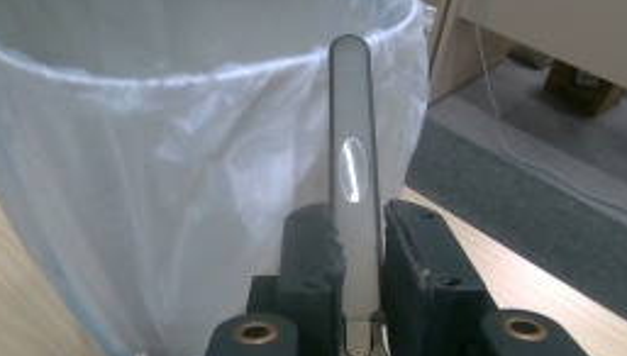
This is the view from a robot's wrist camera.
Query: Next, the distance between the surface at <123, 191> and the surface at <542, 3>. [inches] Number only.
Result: 59.2
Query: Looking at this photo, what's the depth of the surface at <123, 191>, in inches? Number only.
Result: 7.2
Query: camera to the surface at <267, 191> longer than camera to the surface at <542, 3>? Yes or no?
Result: No
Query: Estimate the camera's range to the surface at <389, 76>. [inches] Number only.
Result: 8.2
